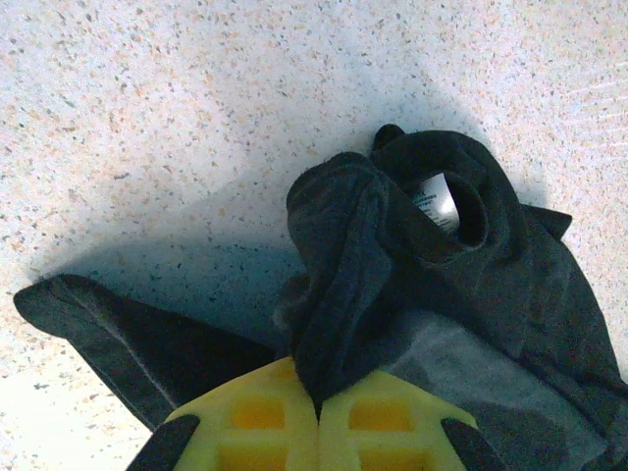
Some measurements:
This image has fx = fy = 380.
What's the depth of the spot at (32,312) in this frame in centimeters? Round it.
Answer: Roughly 19 centimeters
Depth to the spot at (548,298), please. In centimeters, please. Round it.
Answer: Roughly 31 centimeters
What's the distance between the spot at (606,203) and the spot at (32,312) in centimeters? Round it.
Answer: Roughly 47 centimeters
Does the spot at (82,36) or the spot at (606,203) sit farther from the camera?
Answer: The spot at (606,203)
How far is the spot at (208,296) from where the picture was taken in centimeters? Round it.
Answer: Roughly 23 centimeters
What's the distance to the spot at (182,165) from the camera position in centimeters? Round it.
Answer: Roughly 22 centimeters
